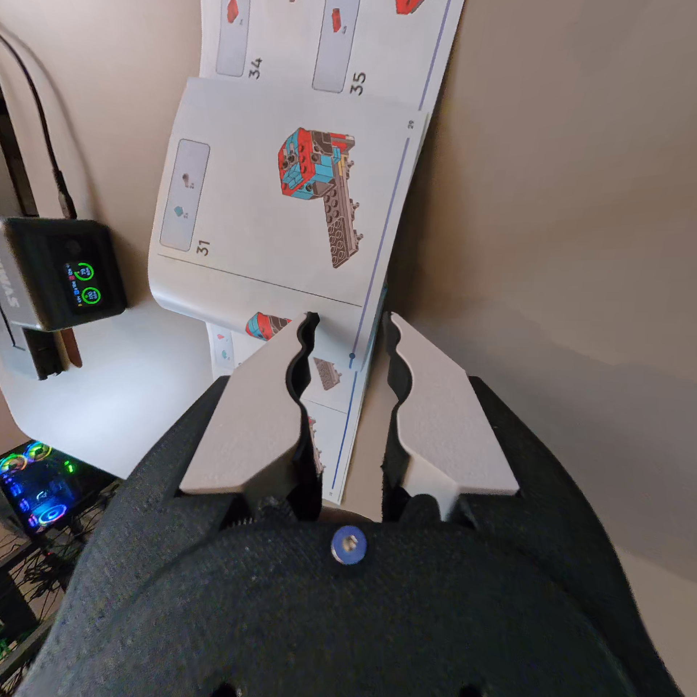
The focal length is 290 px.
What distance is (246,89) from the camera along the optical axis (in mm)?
151

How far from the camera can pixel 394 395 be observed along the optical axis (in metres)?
0.20

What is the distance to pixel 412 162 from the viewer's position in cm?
14.0

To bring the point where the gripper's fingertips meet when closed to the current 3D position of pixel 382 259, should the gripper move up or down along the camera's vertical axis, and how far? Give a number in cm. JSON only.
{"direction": "up", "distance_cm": 2.9}

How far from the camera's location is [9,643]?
4.938 feet

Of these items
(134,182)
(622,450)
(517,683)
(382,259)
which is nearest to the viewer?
(517,683)

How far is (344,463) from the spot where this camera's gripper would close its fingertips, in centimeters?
14.0

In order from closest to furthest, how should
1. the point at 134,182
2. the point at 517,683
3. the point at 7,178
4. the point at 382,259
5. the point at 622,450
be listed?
the point at 517,683 → the point at 382,259 → the point at 622,450 → the point at 134,182 → the point at 7,178

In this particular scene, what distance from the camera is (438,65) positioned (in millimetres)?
132

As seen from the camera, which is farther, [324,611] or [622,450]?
[622,450]

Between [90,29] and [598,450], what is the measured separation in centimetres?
39.6

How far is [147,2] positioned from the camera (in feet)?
0.53

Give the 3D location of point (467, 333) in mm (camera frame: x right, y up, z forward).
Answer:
(70, 9, 173)

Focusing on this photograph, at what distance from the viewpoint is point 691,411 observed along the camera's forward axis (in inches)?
5.94

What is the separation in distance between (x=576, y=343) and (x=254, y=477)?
172mm

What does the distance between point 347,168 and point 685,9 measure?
13.4 cm

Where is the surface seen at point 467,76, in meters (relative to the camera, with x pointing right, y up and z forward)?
(0.054, 0.123, 0.132)

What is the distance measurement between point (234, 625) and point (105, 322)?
0.32 m

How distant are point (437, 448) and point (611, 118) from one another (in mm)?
158

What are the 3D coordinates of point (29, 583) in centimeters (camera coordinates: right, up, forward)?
(-201.8, -148.3, 184.8)

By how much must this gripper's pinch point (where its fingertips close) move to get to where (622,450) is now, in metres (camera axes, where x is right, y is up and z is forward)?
(0.157, -0.075, 0.016)

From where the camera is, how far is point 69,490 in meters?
1.82

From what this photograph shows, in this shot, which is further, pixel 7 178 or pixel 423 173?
pixel 7 178

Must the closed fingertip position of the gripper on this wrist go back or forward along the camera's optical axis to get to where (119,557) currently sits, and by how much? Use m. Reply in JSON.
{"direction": "back", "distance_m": 0.100}

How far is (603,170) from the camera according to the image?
0.424 feet

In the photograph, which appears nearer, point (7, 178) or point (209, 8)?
point (209, 8)

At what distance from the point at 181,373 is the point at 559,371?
287 millimetres
